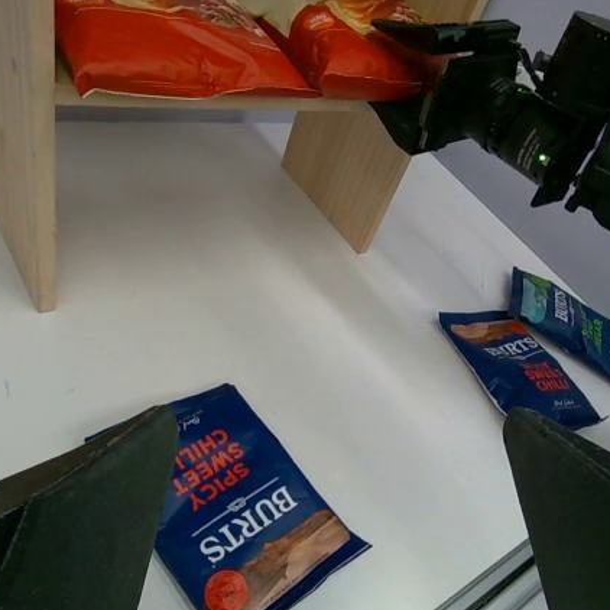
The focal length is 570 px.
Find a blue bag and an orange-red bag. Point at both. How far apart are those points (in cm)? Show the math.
Blue bag: pixel (249, 537), depth: about 40.8 cm
Orange-red bag: pixel (197, 46), depth: about 40.1 cm
Gap across the image: about 35.5 cm
Depth gap = 40.8 - 40.1 = 0.7 cm
Total distance = sqrt(gap across the image^2 + depth gap^2) = sqrt(35.5^2 + 0.7^2) = 35.5 cm
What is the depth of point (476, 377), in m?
0.655
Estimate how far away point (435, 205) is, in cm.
89.9
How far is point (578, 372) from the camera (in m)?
0.740
